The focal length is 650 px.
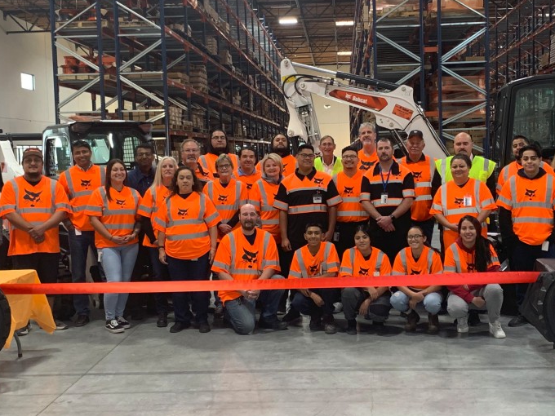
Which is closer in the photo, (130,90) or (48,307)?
(48,307)

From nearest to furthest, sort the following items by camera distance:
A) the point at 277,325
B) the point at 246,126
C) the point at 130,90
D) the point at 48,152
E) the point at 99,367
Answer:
1. the point at 99,367
2. the point at 277,325
3. the point at 48,152
4. the point at 130,90
5. the point at 246,126

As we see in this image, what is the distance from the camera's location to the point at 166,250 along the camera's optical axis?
6.69m

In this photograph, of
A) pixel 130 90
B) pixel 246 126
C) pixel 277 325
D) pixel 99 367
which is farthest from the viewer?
pixel 246 126

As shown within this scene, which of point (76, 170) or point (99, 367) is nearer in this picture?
point (99, 367)

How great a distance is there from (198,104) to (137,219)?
1393 centimetres

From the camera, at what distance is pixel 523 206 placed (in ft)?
19.8

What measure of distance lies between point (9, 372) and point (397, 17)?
1037 centimetres

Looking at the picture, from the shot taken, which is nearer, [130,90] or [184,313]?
[184,313]

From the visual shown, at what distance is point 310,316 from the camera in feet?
21.6

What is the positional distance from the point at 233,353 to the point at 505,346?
2.39 metres

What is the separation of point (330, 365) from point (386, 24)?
378 inches

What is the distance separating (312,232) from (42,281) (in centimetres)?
282

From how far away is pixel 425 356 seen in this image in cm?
540

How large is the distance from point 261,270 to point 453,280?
6.72 feet

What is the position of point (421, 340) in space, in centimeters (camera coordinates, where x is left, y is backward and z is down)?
(-132, -588, 122)

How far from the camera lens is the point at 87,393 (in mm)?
4919

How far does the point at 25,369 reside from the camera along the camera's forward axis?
5.61m

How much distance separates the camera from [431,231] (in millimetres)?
7292

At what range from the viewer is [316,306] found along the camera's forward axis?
649 centimetres

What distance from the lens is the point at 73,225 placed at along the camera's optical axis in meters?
7.10

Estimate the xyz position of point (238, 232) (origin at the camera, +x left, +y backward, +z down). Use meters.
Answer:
(0.38, -6.48, 0.24)

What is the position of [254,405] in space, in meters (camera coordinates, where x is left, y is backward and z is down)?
(0.16, -4.46, 1.35)
